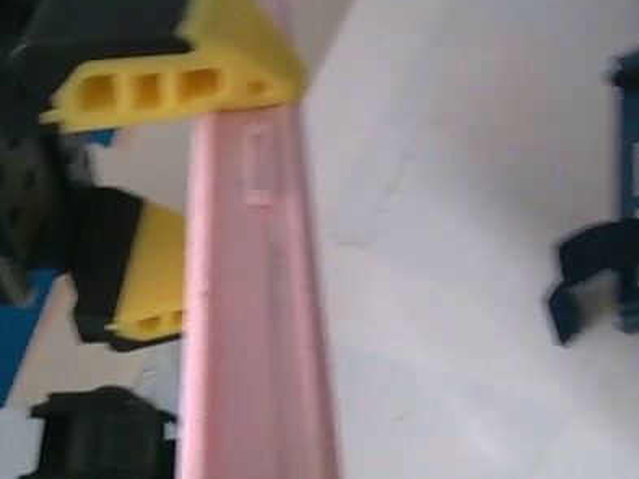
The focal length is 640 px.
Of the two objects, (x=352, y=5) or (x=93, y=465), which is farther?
(x=352, y=5)

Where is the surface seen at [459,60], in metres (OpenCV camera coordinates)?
(0.089, -0.113, 0.415)

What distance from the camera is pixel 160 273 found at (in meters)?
0.237

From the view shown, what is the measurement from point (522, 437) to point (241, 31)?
20.9cm

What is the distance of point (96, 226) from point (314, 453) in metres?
0.166

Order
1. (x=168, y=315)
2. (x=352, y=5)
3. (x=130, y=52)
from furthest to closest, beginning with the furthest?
(x=352, y=5), (x=168, y=315), (x=130, y=52)

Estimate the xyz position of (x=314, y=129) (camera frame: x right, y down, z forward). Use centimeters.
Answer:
(-0.4, -9.5, 56.4)

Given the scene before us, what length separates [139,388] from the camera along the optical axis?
2.380ft

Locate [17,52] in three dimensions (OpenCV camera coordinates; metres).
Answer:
(-0.066, -0.041, 0.145)

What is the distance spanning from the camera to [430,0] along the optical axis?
1.549 ft

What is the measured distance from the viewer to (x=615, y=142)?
0.945 ft

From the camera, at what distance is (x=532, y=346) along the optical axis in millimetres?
288

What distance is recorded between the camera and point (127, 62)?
0.491 ft

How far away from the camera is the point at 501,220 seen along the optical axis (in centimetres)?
33.3

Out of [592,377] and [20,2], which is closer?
[20,2]

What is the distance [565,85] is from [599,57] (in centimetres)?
2.0

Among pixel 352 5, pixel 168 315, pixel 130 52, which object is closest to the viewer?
pixel 130 52

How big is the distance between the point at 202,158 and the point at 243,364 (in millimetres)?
57

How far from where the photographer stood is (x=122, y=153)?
2.069 feet

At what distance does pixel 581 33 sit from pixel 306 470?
0.298 m

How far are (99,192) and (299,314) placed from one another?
158mm

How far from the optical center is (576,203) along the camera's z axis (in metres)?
0.295

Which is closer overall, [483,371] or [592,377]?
[592,377]
